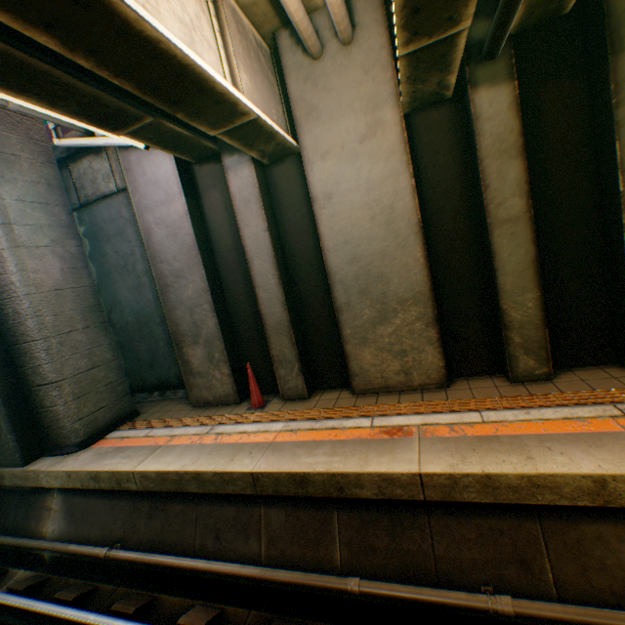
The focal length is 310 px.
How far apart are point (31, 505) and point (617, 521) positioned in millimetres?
8205

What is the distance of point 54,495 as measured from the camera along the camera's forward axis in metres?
5.32

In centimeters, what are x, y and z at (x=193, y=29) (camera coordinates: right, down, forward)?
(-112, -266, 295)

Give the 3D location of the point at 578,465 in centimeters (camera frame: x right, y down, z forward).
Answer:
(242, 139, 285)

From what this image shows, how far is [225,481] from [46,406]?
3.97 meters

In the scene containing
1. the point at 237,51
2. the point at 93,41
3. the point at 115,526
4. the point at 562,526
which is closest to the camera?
the point at 93,41

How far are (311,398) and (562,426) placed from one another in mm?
3537

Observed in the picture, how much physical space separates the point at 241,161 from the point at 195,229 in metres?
1.49

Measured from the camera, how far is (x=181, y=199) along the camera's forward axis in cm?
561

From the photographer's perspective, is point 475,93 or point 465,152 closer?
point 475,93

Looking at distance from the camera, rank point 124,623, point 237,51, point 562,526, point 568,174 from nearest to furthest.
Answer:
point 562,526, point 124,623, point 237,51, point 568,174

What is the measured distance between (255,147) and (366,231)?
2049 mm

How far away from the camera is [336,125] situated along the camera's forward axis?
4.59m

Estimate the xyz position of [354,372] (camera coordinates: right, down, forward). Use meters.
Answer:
(0.70, 1.01, 5.28)

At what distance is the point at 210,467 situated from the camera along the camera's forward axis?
417cm

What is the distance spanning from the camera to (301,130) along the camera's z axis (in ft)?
15.6

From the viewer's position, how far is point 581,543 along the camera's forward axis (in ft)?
9.25

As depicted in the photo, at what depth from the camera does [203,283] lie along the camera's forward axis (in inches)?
229

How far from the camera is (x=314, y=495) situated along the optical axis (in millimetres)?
3682

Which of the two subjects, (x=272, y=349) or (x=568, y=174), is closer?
(x=568, y=174)

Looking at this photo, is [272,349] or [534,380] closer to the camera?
[534,380]

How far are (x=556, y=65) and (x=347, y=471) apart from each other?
566 centimetres

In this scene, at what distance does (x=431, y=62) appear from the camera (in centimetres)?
342
